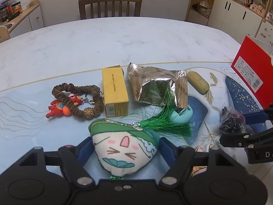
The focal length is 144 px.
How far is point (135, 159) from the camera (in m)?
0.125
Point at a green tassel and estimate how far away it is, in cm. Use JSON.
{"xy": [165, 125], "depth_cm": 18.3}
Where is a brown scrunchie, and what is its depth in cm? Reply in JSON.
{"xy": [98, 103], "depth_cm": 19.7}
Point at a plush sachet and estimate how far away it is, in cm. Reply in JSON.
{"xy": [124, 148], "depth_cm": 12.5}
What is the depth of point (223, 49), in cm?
38.5
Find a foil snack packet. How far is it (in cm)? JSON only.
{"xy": [156, 86], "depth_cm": 18.6}
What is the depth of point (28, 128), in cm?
17.4
